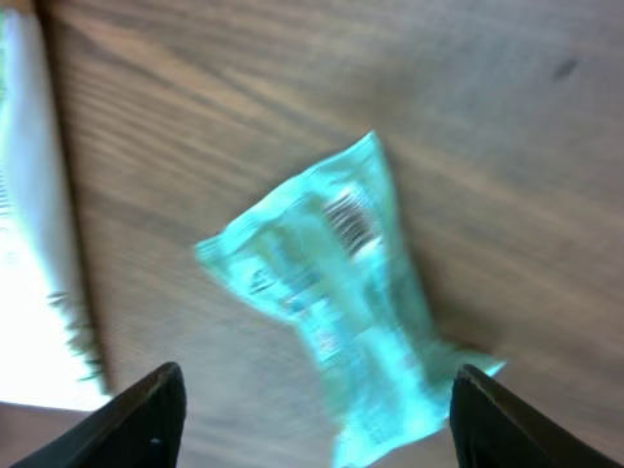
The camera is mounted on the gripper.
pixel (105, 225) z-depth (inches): 8.0
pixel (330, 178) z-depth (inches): 6.8
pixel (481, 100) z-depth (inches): 6.5
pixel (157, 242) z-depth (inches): 7.9
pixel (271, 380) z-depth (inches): 8.3
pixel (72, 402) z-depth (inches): 8.5
